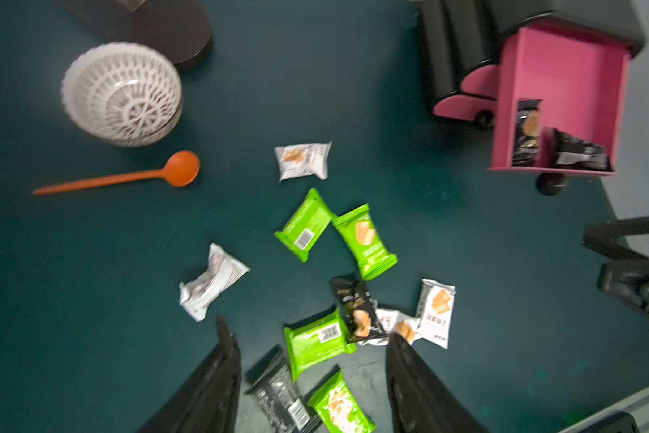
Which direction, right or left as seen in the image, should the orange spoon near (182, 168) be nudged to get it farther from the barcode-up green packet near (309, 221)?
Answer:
left
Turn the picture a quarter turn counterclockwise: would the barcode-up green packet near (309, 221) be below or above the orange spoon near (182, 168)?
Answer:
above
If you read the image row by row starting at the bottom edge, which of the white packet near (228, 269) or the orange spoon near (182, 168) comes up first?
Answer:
the white packet
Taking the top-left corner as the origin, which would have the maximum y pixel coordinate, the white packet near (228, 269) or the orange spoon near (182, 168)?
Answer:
the white packet
